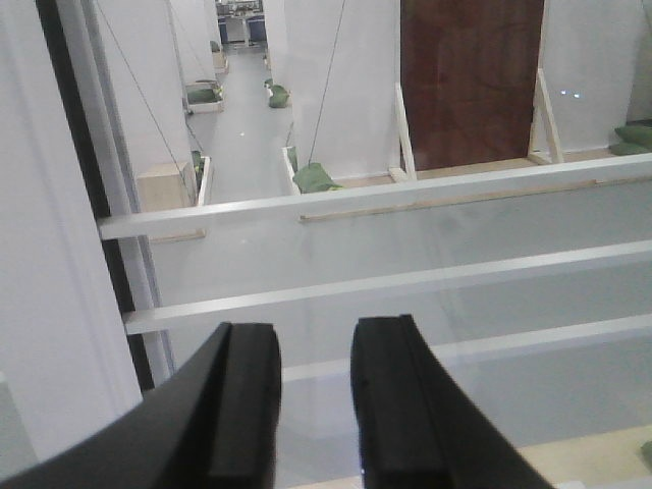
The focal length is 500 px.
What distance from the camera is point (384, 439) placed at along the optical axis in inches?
2.98

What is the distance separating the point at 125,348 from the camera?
0.322m

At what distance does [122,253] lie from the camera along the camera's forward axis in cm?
32.7

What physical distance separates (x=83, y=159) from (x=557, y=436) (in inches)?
16.46

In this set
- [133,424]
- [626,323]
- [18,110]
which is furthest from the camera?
[626,323]

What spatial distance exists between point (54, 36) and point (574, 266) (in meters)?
0.358

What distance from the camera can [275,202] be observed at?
0.345m

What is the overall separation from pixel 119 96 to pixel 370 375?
0.313 meters

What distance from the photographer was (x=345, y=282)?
1.139 ft

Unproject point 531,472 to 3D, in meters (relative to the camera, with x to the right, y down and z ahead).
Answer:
(0.032, 0.036, 0.075)

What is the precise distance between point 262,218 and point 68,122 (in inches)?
5.09

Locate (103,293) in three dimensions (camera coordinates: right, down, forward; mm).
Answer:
(-127, 42, 309)

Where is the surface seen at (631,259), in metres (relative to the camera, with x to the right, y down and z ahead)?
(0.237, 0.026, 0.380)

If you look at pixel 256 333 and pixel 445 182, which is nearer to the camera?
pixel 256 333

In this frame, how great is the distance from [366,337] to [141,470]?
4.9cm

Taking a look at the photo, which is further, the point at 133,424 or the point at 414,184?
the point at 414,184

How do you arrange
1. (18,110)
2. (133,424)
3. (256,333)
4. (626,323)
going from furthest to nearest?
(626,323)
(18,110)
(256,333)
(133,424)

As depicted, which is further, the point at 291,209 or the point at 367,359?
the point at 291,209

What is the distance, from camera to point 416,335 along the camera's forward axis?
104 millimetres

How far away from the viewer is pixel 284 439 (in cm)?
38.4

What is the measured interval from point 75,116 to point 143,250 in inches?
3.58

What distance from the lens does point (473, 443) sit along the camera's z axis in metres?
0.074

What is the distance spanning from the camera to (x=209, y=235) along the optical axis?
35.9cm
